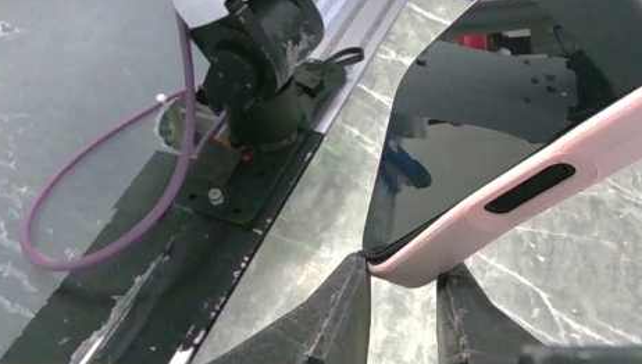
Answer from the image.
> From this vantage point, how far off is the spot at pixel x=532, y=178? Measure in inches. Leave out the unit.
3.8
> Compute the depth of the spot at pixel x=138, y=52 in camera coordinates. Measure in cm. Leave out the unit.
64.9
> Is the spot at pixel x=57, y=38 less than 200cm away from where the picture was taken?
yep
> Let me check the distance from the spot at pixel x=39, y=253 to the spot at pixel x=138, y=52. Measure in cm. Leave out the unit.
24.1
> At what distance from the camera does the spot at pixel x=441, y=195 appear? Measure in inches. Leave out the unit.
4.6
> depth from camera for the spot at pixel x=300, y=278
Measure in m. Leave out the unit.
0.464
